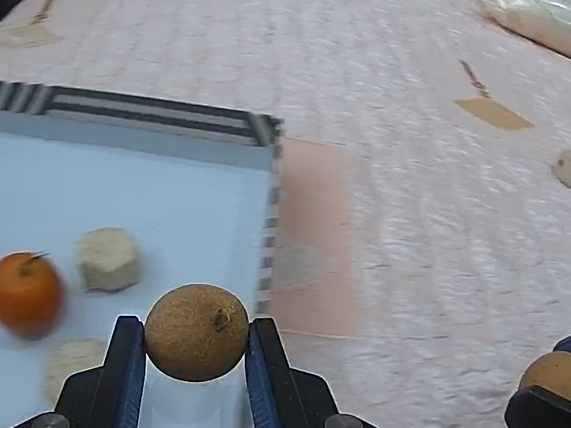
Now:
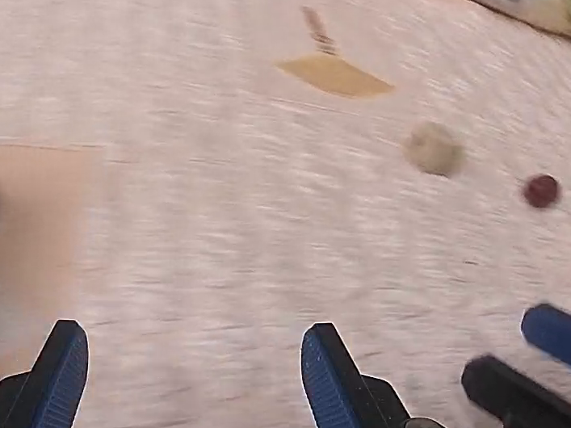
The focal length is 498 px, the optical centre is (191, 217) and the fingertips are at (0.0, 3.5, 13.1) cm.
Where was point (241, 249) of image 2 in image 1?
[460, 224]
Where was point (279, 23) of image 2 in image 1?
[445, 69]
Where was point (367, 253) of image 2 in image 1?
[539, 235]
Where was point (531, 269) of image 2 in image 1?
out of view
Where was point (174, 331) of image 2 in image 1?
[429, 275]
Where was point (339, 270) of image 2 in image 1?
[524, 245]
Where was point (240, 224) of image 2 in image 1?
[456, 208]
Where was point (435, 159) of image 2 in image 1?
out of view
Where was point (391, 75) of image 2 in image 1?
[530, 116]
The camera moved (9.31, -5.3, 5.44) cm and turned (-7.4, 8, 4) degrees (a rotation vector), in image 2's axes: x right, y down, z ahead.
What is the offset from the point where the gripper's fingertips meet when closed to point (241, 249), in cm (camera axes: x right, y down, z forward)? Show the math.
Match in image 1: (460, 224)
Lens distortion: too large to triangulate
Estimated depth ≈ 21.5 cm
Right of the camera = (x - centre x) * depth / focal length = (241 - 191) * 21.5 / 498 = 2.2 cm
Down from the camera = (y - centre y) * depth / focal length = (249 - 217) * 21.5 / 498 = 1.4 cm
From the fingertips = (right, down, depth) - fingertips = (2.2, 1.4, 21.5) - (0.0, 3.5, 13.1) = (2.2, -2.1, 8.4) cm
Between the fingers? no
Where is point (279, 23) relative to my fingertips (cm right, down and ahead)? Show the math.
Match in image 1: (445, 69)
Lens distortion: too large to triangulate
Estimated depth ≈ 32.9 cm
Right of the camera ≈ 6.1 cm
Down from the camera ≈ -13.7 cm
From the fingertips = (right, down, depth) - fingertips = (6.1, -13.7, 32.9) - (0.0, 3.5, 13.1) = (6.1, -17.2, 19.8) cm
Between the fingers? no
